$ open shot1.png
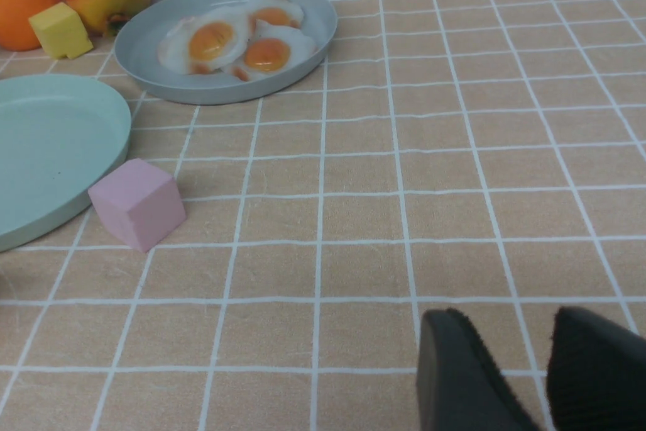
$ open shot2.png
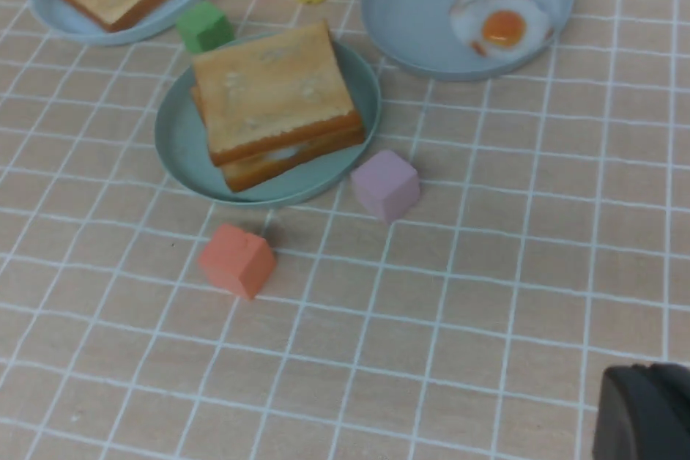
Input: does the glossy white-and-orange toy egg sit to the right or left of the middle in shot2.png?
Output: Right
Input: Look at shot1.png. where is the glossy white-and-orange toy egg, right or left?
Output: Left
